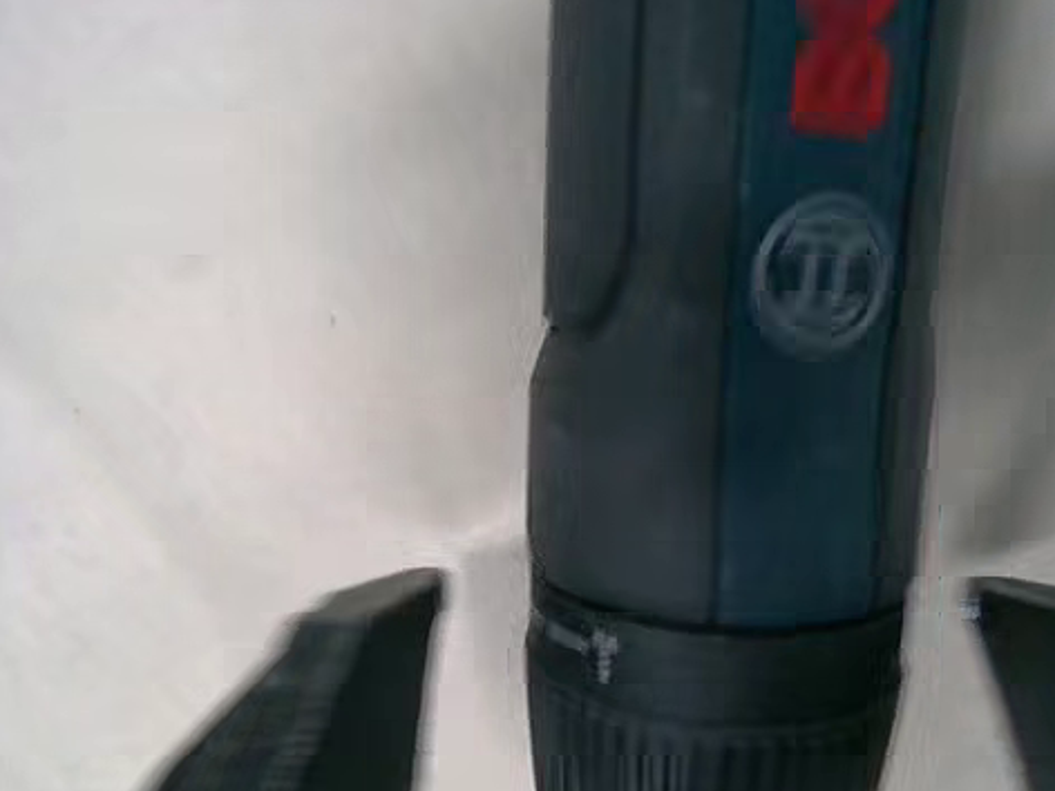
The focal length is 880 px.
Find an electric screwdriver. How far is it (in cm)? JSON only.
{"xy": [749, 119], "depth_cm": 6.9}
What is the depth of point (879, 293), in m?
0.075
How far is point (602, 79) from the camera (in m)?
0.074
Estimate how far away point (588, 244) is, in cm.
7.7
